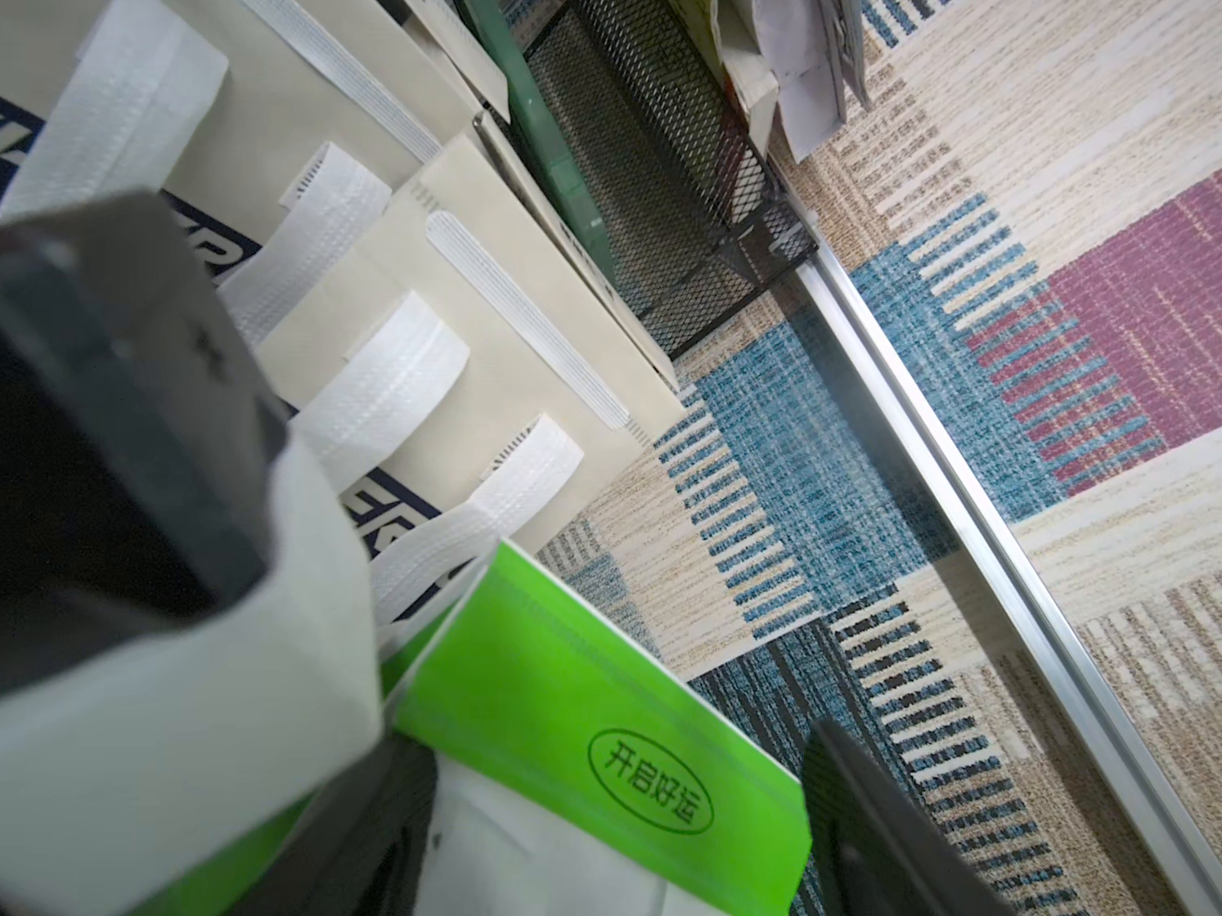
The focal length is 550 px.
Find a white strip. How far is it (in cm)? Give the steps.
Position in the image: (450, 236)
Endpoints: (429, 215), (625, 424)
Apparent size = sqrt((625 - 429)^2 + (424 - 215)^2) = 287 px
Real size ≈ 9.4 cm
Depth = focal length * real size / apparent size = 550 * 9.4 / 287 = 18.0 cm
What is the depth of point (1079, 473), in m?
0.385
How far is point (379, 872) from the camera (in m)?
0.080
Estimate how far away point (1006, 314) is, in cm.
40.0
